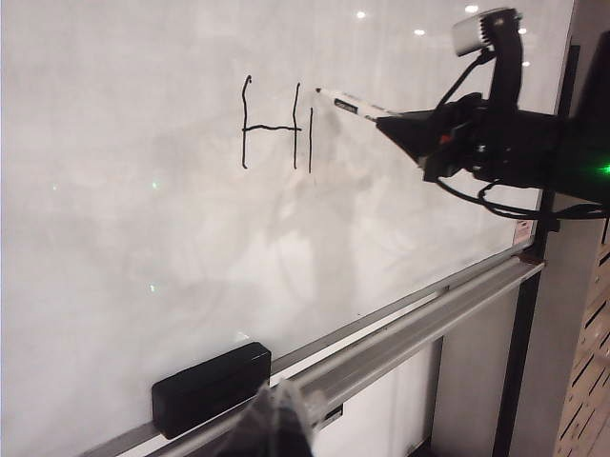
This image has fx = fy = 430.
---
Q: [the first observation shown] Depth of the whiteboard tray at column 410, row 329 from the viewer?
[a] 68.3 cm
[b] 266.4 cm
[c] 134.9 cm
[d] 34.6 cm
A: a
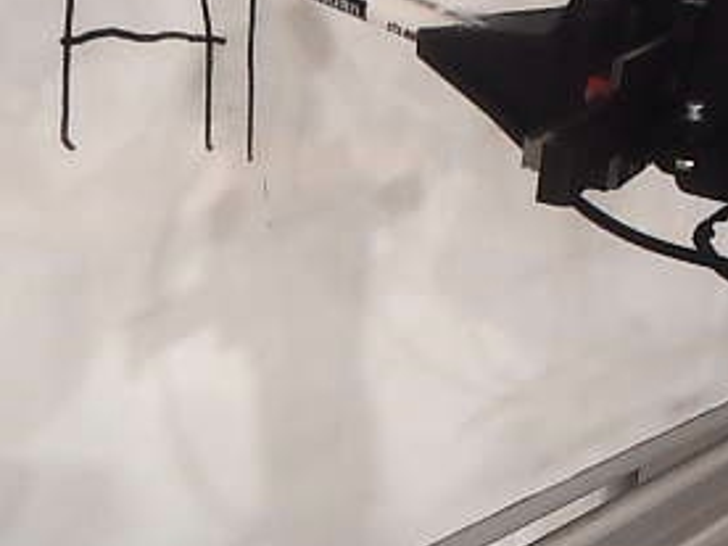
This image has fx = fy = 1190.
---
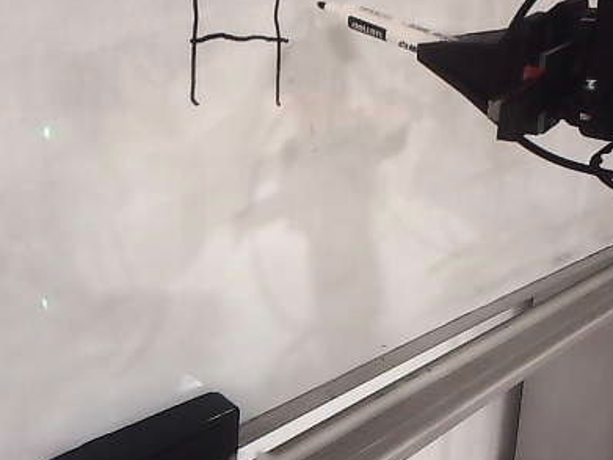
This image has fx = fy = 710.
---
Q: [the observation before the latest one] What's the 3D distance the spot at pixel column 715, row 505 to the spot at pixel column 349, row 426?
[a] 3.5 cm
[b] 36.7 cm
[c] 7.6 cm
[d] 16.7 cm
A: b
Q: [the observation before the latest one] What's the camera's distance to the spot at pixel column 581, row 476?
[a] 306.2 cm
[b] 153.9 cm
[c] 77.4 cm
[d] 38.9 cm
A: c
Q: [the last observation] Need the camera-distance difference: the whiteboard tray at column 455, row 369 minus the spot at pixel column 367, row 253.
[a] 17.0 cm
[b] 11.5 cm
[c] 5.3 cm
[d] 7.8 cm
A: b
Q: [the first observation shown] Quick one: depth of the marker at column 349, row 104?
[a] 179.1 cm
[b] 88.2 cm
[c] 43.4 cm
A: c
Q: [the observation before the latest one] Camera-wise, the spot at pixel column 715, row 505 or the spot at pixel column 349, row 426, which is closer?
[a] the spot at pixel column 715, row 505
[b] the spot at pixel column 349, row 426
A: b
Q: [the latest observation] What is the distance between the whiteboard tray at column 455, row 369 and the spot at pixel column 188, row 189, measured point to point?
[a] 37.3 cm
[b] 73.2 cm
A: a
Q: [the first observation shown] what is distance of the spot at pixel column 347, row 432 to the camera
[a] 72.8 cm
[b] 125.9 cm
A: b
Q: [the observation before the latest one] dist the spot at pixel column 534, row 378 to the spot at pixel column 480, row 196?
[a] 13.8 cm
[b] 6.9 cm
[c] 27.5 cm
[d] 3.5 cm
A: a
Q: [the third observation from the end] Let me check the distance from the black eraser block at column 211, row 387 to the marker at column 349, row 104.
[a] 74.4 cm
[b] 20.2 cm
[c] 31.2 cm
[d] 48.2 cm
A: c
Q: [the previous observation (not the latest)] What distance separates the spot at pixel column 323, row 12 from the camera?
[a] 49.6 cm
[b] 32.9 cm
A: a
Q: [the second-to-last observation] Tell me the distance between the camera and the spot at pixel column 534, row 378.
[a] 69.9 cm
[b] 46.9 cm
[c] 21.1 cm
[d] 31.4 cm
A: a
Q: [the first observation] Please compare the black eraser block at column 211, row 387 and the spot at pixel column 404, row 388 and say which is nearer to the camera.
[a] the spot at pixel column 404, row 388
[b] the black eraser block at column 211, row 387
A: b
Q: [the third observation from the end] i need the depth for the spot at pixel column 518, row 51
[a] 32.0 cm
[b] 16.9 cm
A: a
